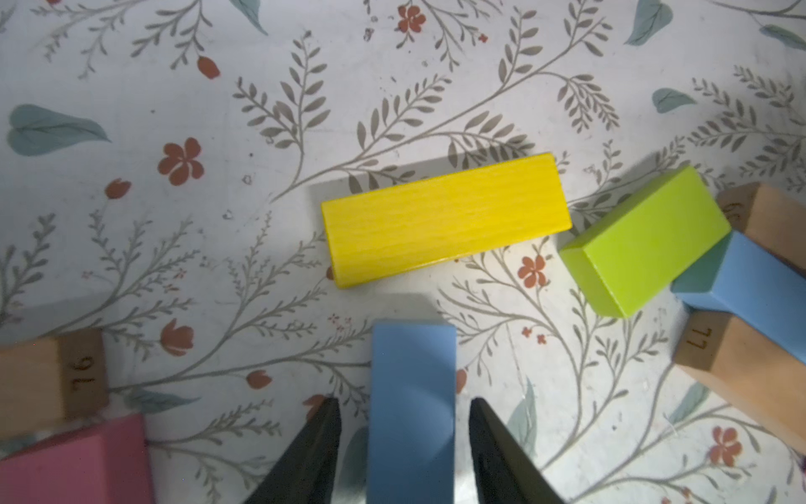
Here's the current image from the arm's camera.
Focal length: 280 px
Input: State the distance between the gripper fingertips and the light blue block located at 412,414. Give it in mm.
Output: ~4 mm.
